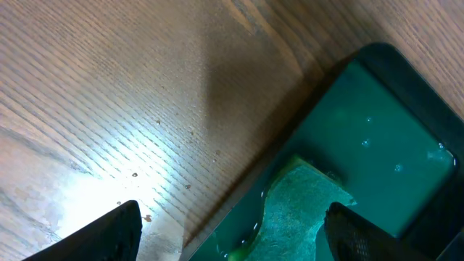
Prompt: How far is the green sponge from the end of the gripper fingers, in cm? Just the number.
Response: 12.4

